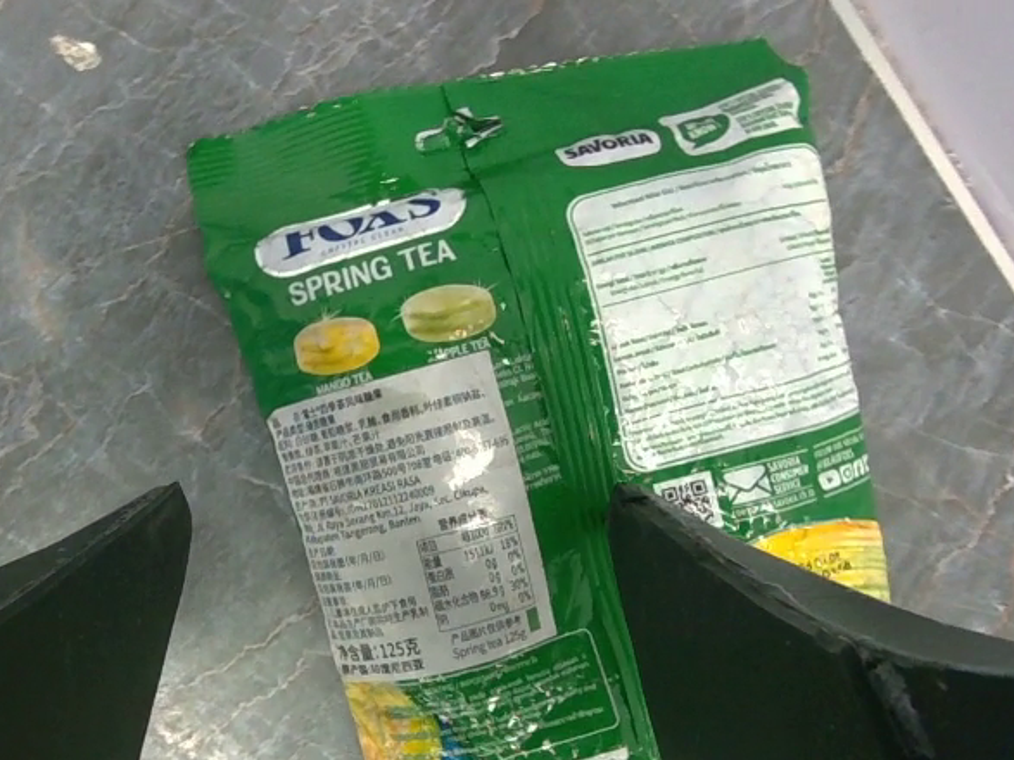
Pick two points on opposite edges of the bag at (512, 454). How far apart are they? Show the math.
Actual span ~ 12.0 cm
Opposite edges: (289, 494), (856, 394)
Span in the image = sqrt((856 - 289)**2 + (494 - 394)**2) = 576 px
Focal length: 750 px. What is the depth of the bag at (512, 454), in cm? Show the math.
Distance from the camera = focal length * actual span / span in the image = 750 * 12.0 / 576 = 15.6 cm
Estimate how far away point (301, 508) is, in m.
0.160
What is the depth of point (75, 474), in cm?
16.7
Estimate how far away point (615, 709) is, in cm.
15.0
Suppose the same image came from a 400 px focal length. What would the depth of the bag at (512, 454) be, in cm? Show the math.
Distance from the camera = focal length * actual span / span in the image = 400 * 12.0 / 576 = 8.3 cm
